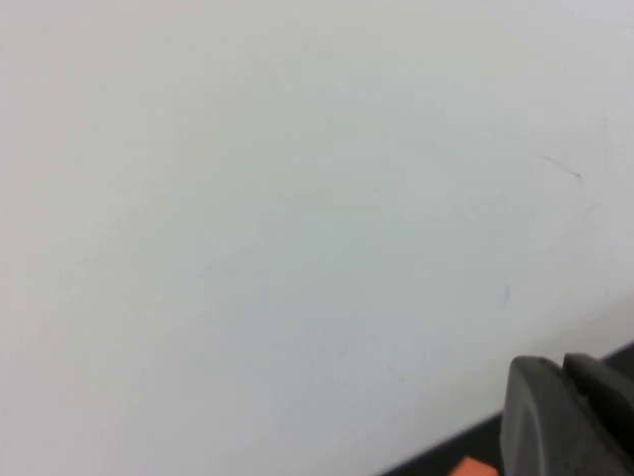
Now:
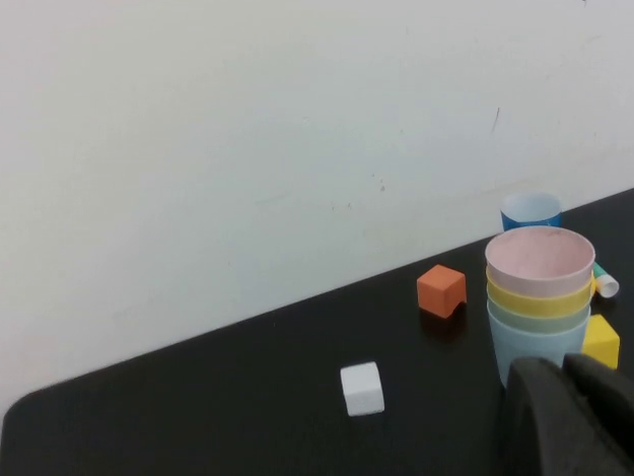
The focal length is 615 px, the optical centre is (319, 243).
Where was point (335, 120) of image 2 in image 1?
[345, 329]
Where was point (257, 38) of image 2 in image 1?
[261, 272]
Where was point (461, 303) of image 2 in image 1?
out of view
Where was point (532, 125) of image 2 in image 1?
[540, 296]
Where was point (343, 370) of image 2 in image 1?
out of view
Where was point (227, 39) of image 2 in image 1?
[232, 278]
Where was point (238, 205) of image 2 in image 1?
[256, 428]
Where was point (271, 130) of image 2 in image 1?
[283, 351]
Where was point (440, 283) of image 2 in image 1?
out of view
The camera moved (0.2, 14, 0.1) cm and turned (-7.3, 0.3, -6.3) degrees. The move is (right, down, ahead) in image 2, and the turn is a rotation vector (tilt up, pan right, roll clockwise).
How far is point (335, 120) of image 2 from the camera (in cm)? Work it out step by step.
In image 1: (345, 329)
Lens distortion: small
Without the rotation = (345, 329) rotated by (7.3, -0.3, 6.3) degrees = (336, 252)
Shift in y = 252 - 120 = 132 px
Pixels from centre = 252 - 243 = 9 px
Depth = (focal length × move down - pixels from centre × move ahead) / shift = (615 × 14 - 9 × 0.1) / 132 = (8610 - 0.9) / 132 = 8609.1 / 132 = 65.2 cm
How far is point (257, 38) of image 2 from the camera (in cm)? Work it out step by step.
In image 1: (261, 272)
Lens distortion: small
Without the rotation = (261, 272) rotated by (7.3, -0.3, 6.3) degrees = (259, 187)
Shift in y = 187 - 38 = 149 px
Pixels from centre = 187 - 243 = -56 px
Depth = (focal length × move down - pixels from centre × move ahead) / shift = (615 × 14 - (-56) × 0.1) / 149 = (8610 - (-5.6)) / 149 = 8615.6 / 149 = 57.8 cm
